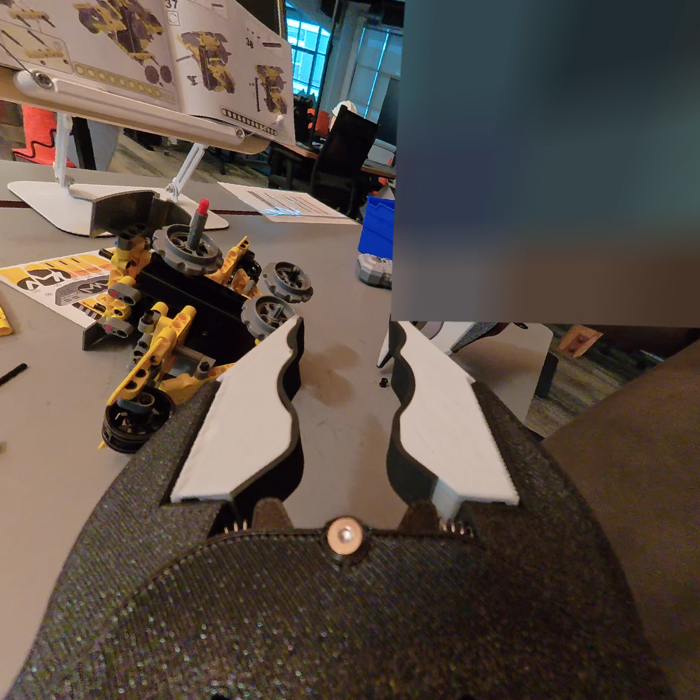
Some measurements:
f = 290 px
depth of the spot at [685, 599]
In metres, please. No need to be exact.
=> ~0.15 metres
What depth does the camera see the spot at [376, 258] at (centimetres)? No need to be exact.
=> ~50 centimetres
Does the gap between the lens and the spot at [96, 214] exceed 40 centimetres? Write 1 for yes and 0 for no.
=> 0
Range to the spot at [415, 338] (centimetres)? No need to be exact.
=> ~12 centimetres
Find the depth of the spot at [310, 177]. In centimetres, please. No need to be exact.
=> ~219 centimetres
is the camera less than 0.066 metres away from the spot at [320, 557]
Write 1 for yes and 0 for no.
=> 1
